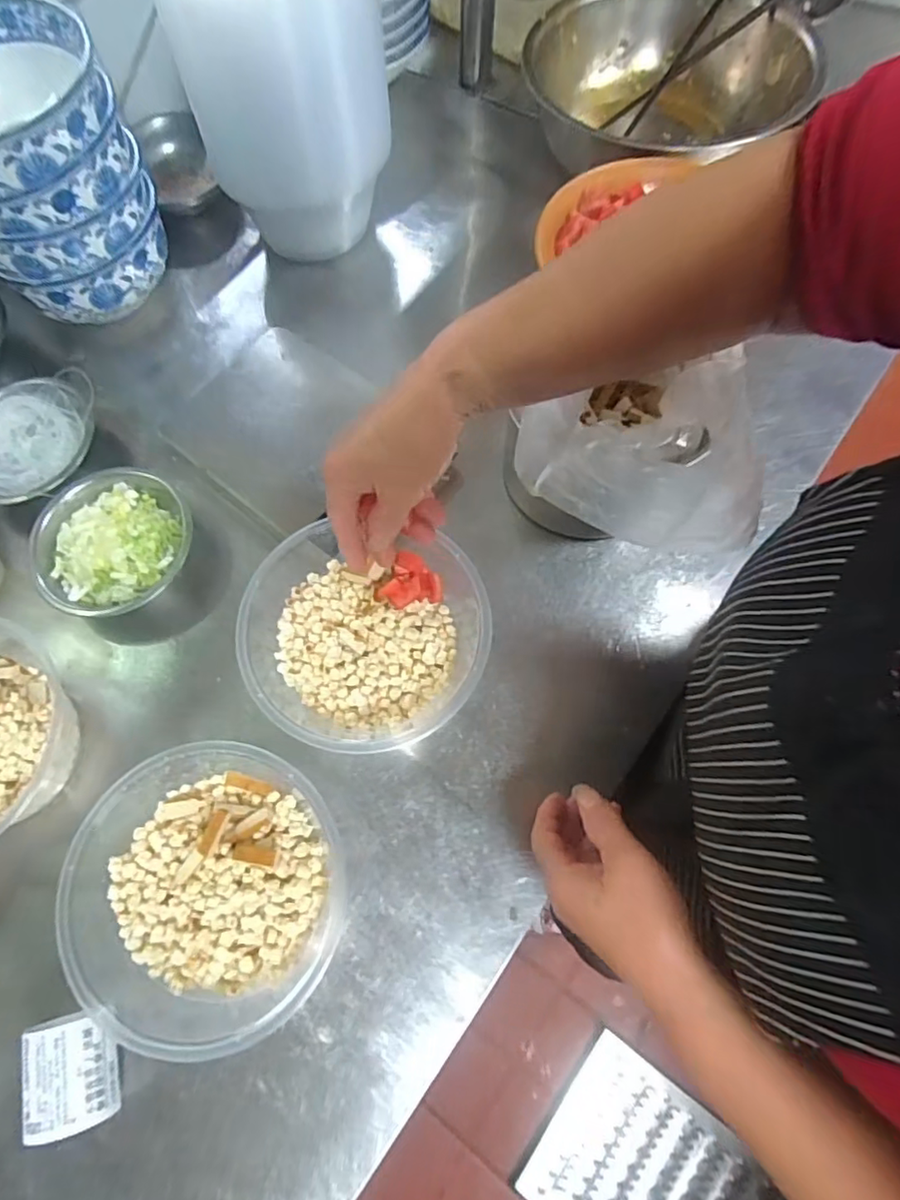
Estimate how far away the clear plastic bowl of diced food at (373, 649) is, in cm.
42.9
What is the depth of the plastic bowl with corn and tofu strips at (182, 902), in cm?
38.1
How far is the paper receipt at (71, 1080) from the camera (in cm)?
36.5
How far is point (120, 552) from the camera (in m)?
0.469
